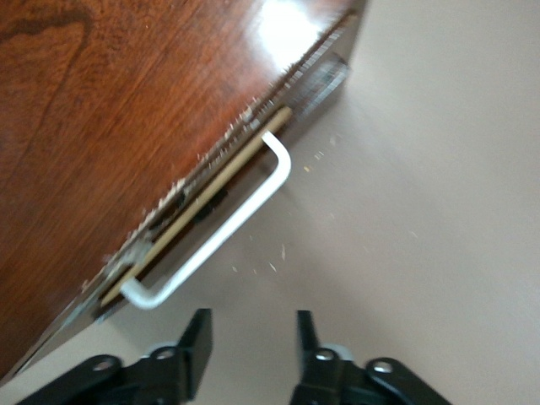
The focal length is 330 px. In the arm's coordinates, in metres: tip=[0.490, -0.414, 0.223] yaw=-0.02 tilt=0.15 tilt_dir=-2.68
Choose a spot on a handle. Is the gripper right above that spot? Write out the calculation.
Handle: pixel (143, 299)
Going straight down, the gripper lands at: (289, 228)
Offset right in the image ≈ -0.100 m
Offset up in the image ≈ -0.021 m
Image right, in the arm's axes = (cos(yaw), sin(yaw)) = (cos(-0.02), sin(-0.02)) = (1.000, -0.020)
Image up, in the arm's axes = (-sin(yaw), cos(yaw)) = (0.020, 1.000)
Move = offset right × image right + offset up × image up = -0.100 × (1.000, -0.020) + (-0.021) × (0.020, 1.000) = (-0.100, -0.019) m
Goal = tip + move = (0.490, -0.414) + (-0.100, -0.019) = (0.390, -0.433) m
Length of the move = √((-0.100)² + (-0.019)²) = 0.102 m
Lined up (within 0.02 m)? 0.102 ≥ 0.02, so no
